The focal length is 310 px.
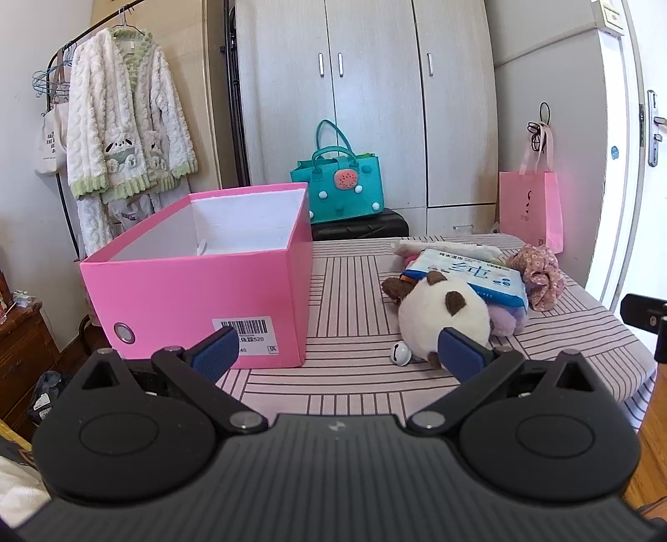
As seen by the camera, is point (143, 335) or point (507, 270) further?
point (507, 270)

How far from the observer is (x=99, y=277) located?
0.209 metres

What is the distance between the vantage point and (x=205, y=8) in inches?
35.57

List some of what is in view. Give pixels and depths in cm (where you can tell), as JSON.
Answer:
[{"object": "open pink box", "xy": [200, 288], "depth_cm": 21.3}, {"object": "blue tissue pack", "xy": [471, 277]}, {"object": "fluffy robe", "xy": [129, 125], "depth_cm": 77.7}, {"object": "teal bag", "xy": [340, 192], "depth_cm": 98.5}, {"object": "small bell", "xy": [399, 353], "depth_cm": 24.0}, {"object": "pink floral scrunchie", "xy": [538, 277], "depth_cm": 28.5}]

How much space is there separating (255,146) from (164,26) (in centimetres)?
75.2

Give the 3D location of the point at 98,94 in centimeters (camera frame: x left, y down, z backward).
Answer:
(71.4, -49.7, -62.8)

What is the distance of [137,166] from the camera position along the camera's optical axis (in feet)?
2.725

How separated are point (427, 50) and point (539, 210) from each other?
722 millimetres

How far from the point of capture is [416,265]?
293mm

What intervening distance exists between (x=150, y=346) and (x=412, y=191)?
1.106m

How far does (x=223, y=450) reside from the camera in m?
0.048

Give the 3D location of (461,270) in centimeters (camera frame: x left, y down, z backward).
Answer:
(-12.2, 1.1, -28.6)

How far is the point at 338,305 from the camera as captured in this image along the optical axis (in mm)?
336

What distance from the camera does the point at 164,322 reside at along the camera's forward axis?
0.226 m

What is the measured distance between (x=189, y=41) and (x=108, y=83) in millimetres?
469

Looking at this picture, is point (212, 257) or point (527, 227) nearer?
point (212, 257)

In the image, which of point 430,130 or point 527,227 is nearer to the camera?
point 527,227

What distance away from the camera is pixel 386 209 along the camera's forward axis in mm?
1138
